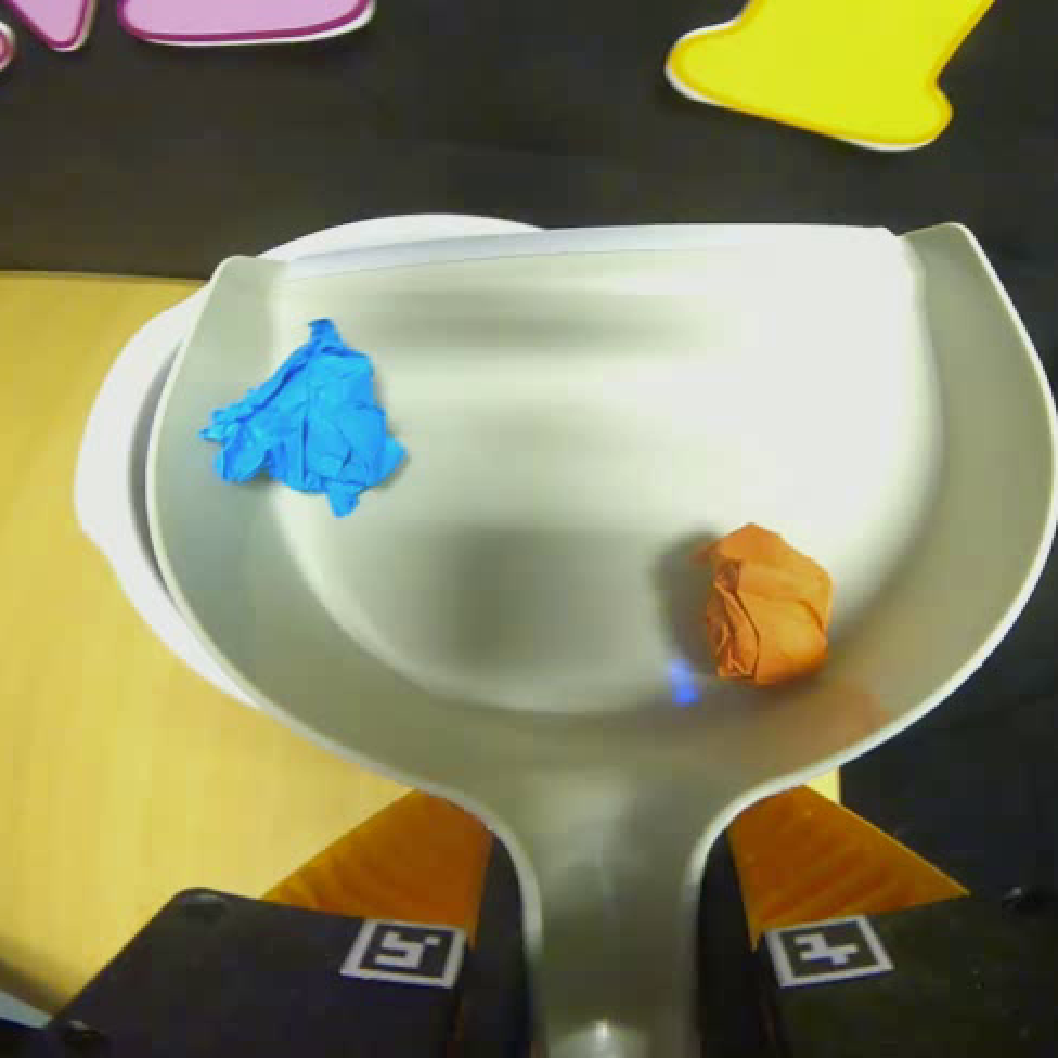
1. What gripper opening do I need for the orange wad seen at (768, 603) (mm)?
29
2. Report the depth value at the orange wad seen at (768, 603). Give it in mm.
144
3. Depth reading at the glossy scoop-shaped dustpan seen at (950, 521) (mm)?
149
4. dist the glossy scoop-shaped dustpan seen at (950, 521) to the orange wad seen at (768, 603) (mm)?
50
